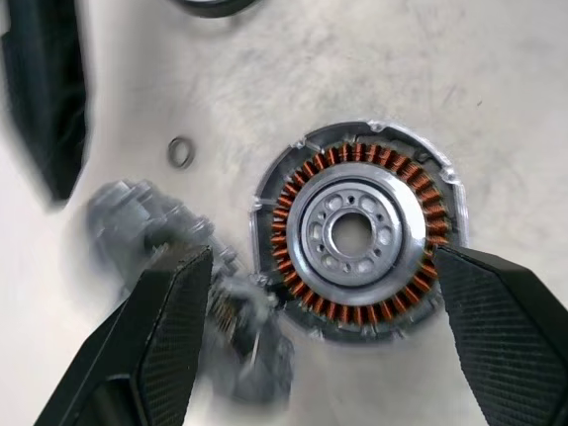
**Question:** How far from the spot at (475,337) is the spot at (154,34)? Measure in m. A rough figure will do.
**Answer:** 0.23 m

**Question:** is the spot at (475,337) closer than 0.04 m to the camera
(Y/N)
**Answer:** N

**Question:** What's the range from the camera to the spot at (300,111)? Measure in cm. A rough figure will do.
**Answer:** 19 cm

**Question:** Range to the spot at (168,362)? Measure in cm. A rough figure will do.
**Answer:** 7 cm

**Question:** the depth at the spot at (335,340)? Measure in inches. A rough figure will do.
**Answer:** 7 in

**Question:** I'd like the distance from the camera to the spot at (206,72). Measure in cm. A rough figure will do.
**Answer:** 21 cm

